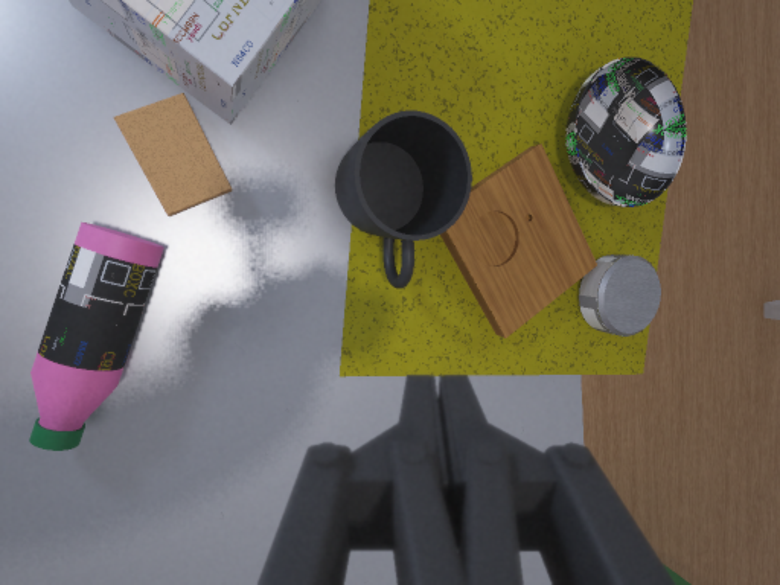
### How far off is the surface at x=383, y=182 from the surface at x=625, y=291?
27.3 centimeters.

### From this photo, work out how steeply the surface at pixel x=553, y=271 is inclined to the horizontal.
0°.

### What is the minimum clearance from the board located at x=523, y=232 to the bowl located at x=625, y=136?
1.7 centimeters.

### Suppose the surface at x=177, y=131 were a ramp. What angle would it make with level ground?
0°.

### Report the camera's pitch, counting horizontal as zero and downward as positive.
69°.

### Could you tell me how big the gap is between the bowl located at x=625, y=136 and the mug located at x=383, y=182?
13.7 centimeters.

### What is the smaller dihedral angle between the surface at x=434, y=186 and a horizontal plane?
86°.

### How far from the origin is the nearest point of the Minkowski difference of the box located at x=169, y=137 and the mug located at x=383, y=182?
8.3 centimeters.

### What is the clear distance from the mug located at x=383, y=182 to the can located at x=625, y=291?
19.5 centimeters.

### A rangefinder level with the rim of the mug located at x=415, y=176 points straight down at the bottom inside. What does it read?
7.6 centimeters.

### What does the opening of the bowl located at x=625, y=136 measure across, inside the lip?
13.8 centimeters.

